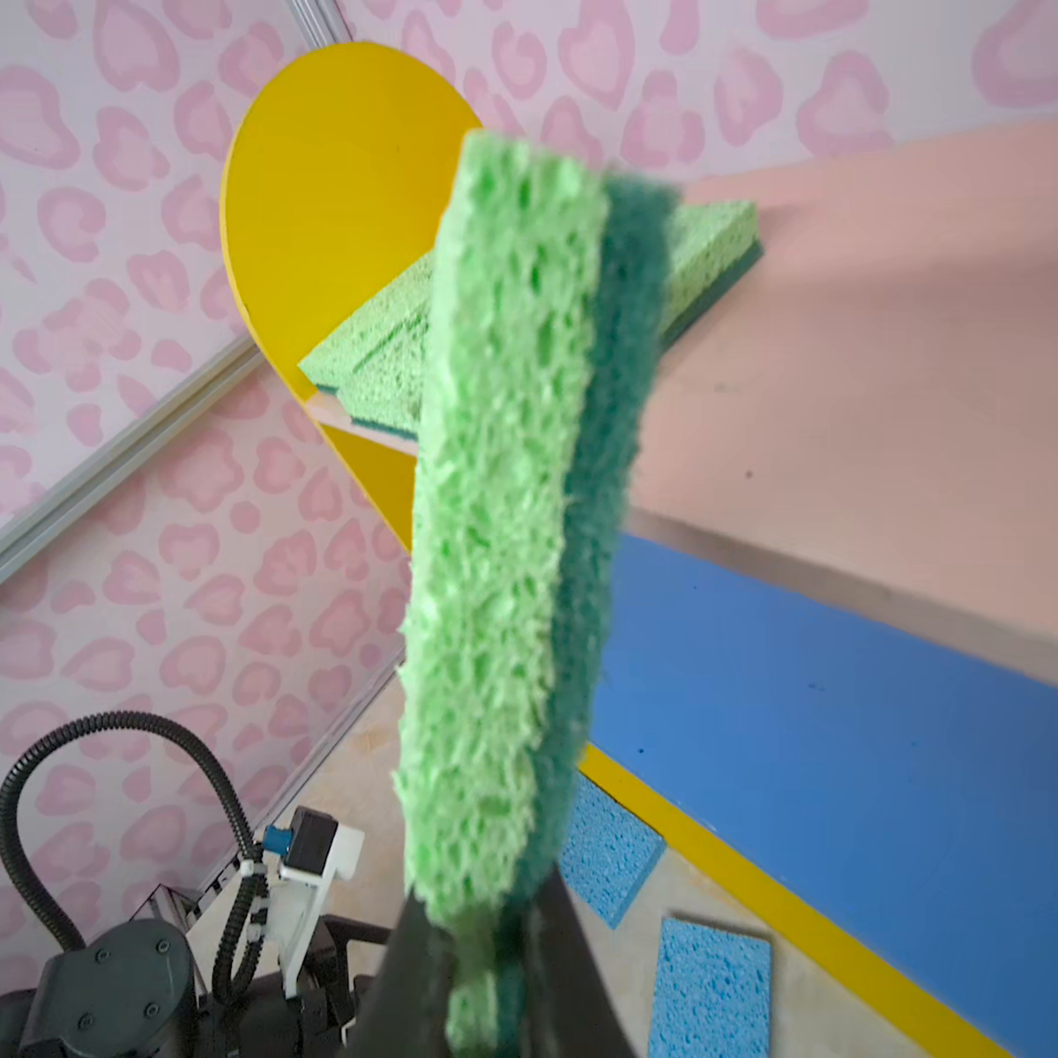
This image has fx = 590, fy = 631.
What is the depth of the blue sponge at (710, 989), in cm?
38.5
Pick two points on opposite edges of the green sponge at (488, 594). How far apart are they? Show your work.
Actual size ≈ 2.3 cm
Edge pixels: (413, 587), (608, 607)
Apparent size = √((608 - 413)² + (607 - 587)²) = 196 px
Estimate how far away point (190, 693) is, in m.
0.70
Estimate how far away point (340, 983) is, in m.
0.40
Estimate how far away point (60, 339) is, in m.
0.56
